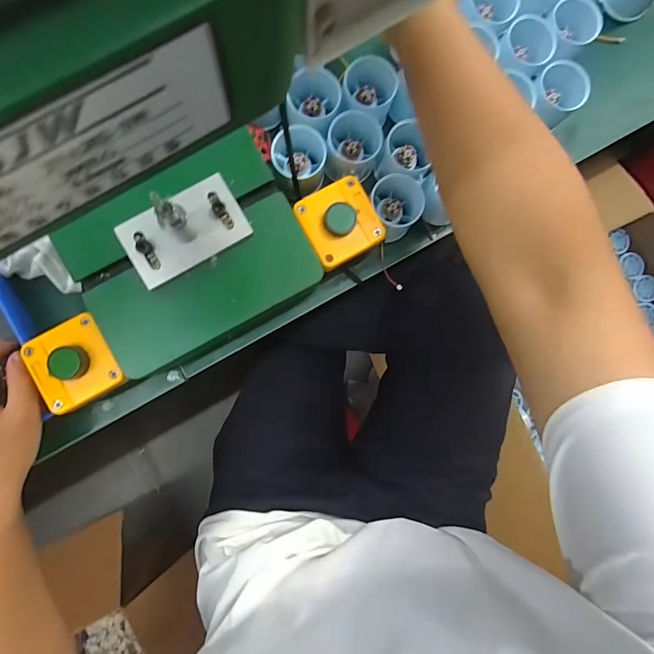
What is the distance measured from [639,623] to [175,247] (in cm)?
36.3

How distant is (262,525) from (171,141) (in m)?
0.487

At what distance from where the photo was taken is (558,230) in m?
0.259

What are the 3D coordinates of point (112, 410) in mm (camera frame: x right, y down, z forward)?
(-214, 82, 395)

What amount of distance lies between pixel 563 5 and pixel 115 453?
1.257 m

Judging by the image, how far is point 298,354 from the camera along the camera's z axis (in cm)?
56.7

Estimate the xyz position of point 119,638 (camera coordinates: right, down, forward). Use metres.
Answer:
(-0.524, 0.783, 1.013)

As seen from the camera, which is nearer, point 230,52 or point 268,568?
point 230,52

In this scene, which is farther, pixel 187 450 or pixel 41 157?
pixel 187 450

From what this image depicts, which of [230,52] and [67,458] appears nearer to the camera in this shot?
[230,52]

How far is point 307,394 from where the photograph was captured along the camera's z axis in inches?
22.16

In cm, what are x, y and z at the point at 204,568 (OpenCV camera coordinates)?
(-15.3, 29.8, 50.0)

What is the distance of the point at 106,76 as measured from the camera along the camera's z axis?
68 mm

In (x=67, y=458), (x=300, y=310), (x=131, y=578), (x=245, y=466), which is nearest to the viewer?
(x=300, y=310)

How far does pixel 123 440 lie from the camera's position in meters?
1.098

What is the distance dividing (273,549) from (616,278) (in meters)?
0.417

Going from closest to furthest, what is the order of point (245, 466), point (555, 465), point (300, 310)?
point (555, 465) → point (300, 310) → point (245, 466)

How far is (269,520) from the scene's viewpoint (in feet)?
1.608

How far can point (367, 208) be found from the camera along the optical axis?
36.9 centimetres

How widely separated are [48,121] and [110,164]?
0.022m

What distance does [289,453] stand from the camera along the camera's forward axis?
0.571 metres

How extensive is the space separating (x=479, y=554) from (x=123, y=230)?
15.56 inches

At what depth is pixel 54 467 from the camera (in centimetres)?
100.2
